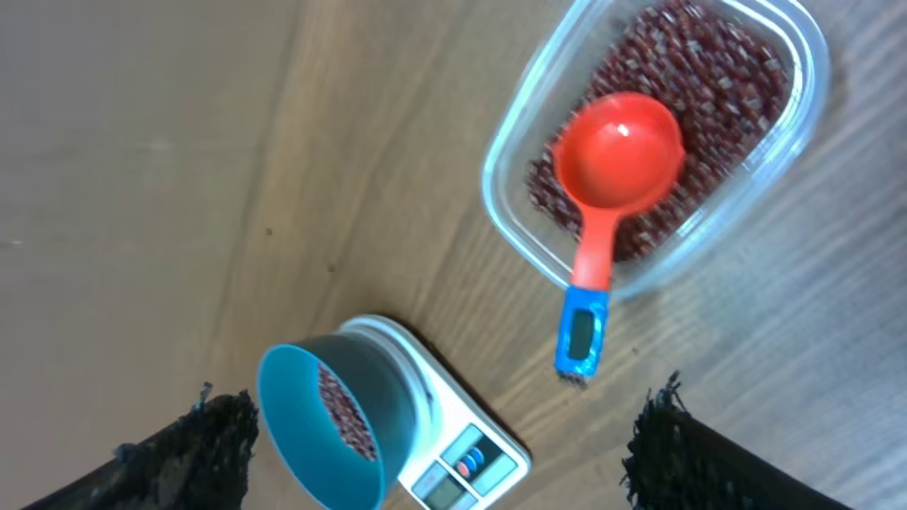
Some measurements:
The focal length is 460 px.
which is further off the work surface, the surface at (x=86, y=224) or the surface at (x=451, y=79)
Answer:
surface at (x=86, y=224)
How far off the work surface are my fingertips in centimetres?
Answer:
24.1
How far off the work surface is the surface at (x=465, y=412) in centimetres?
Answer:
2.2
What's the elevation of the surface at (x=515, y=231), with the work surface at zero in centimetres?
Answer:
7.3
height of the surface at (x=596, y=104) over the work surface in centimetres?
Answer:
4.0
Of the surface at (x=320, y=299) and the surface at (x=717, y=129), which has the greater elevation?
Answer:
surface at (x=717, y=129)
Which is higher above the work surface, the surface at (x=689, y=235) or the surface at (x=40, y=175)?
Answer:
surface at (x=40, y=175)
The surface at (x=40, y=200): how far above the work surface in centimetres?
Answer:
19.7
